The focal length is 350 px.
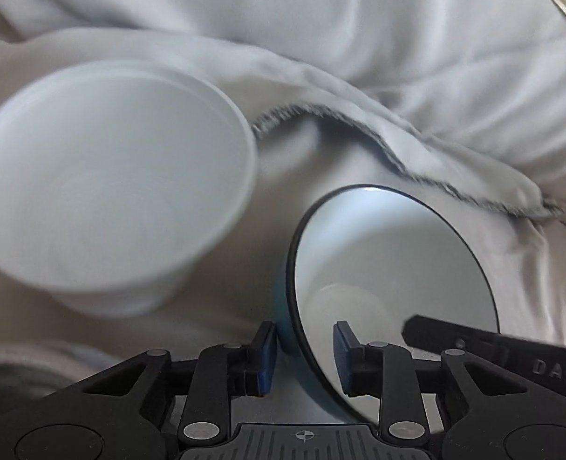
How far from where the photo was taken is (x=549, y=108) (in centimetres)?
34.9

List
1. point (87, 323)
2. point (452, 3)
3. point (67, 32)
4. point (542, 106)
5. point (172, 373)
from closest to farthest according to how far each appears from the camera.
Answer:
point (172, 373) < point (87, 323) < point (67, 32) < point (452, 3) < point (542, 106)

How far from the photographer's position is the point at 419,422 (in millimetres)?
59

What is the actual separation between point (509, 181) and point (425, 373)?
442 millimetres

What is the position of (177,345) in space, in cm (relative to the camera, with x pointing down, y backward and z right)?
(6.3, -18.0, -5.9)

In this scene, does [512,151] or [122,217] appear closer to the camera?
[122,217]

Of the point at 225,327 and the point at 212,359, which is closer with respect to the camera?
the point at 212,359

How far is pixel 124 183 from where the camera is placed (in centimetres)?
21.9

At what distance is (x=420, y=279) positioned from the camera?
18.4 cm

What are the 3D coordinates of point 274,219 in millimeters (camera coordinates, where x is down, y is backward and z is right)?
(-7, -243, -6)

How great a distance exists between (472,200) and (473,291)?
9.20 inches

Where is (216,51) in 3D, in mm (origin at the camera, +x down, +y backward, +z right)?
(-166, -291, -63)

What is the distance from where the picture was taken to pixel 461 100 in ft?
1.170

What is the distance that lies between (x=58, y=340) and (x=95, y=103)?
0.134m

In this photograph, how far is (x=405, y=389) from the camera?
0.073 metres

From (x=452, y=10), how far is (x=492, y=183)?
0.784 feet

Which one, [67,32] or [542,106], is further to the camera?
[542,106]

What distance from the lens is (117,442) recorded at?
0.051m

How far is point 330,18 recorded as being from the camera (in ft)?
0.946

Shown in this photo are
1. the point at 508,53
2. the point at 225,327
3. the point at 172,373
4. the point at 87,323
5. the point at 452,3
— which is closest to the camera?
the point at 172,373

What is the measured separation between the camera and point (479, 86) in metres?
0.338

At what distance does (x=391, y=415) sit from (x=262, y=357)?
52mm
